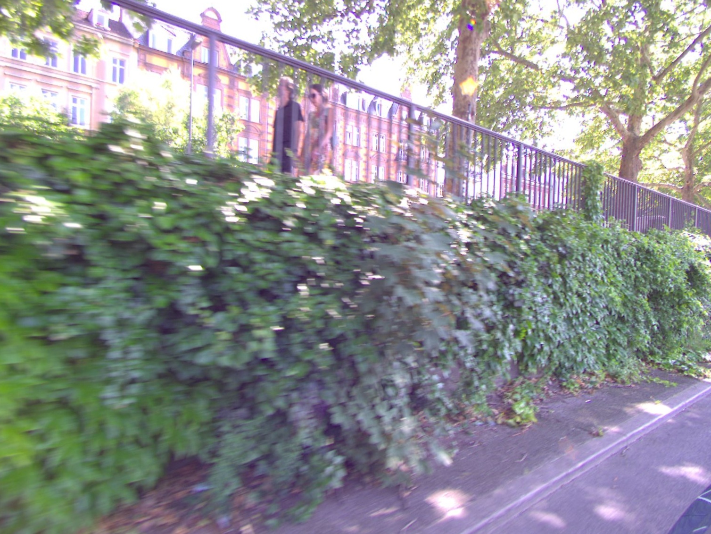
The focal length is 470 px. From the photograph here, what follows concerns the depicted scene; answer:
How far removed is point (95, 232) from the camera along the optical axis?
7.28ft

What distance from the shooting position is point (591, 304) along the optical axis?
6.15m

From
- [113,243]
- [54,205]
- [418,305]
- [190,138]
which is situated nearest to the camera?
[54,205]

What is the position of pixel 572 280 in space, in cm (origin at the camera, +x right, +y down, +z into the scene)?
(255, 15, 564)

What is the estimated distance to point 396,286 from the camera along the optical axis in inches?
93.7

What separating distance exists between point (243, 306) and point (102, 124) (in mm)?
1179

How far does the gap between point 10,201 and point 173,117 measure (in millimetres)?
915

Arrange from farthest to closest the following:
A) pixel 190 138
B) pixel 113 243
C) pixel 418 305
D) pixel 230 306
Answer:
pixel 418 305 → pixel 190 138 → pixel 230 306 → pixel 113 243

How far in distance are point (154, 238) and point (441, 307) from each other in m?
1.96

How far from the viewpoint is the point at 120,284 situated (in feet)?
7.73

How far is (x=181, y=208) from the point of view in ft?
7.89

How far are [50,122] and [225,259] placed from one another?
42.3 inches

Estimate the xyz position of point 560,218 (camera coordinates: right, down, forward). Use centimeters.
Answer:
(210, -48, 489)

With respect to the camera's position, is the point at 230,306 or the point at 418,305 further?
the point at 418,305

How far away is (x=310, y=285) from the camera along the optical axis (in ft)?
9.23

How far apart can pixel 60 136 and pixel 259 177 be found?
1173 mm

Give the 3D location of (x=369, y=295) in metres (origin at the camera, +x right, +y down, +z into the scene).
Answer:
(0.08, 0.15, 2.60)

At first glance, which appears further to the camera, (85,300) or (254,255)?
(254,255)

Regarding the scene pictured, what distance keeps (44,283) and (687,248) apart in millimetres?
9658

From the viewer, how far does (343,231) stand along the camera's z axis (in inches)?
110

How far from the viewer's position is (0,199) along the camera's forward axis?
6.85 feet

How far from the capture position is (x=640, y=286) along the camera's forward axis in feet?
23.0

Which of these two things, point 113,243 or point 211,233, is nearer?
point 113,243
